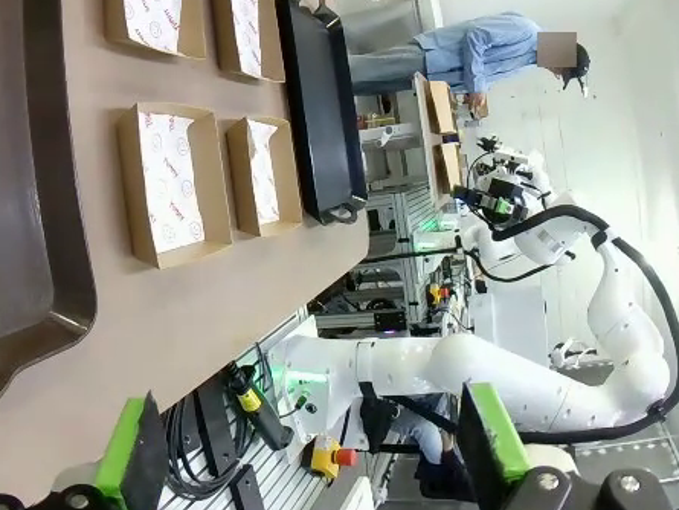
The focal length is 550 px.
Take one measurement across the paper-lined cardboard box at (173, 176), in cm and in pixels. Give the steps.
Physical size: about 15.5 cm
Edge pixels: (164, 104), (184, 263)
Apparent size = sqrt((184 - 164)^2 + (263 - 104)^2) = 160 px
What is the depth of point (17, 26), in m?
0.348
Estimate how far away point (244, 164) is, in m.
0.633
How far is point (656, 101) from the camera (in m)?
3.437
